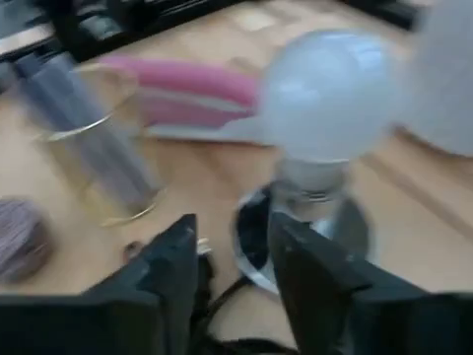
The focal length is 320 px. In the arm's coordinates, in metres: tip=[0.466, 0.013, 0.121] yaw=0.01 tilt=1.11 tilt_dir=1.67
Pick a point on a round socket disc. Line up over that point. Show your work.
Round socket disc: pixel (353, 235)
Spot straight below the gripper: (260, 334)
Offset right in the picture ~ 0.073 m
Offset up in the picture ~ 0.059 m
Picture right, in the arm's axes = (cos(yaw), sin(yaw)) = (cos(0.01), sin(0.01)) = (1.000, 0.010)
Picture up, in the arm's axes = (-sin(yaw), cos(yaw)) = (-0.010, 1.000)
Move = offset right * picture right + offset up * picture up = 0.073 * (1.000, 0.010) + 0.059 * (-0.010, 1.000) = (0.072, 0.060) m
Goal = tip + move = (0.466, 0.013) + (0.072, 0.060) = (0.538, 0.073) m
Length of the move = sqrt(0.072**2 + 0.060**2) = 0.094 m
Lined up already (within 0.02 m)? 0.094 >= 0.02, so no
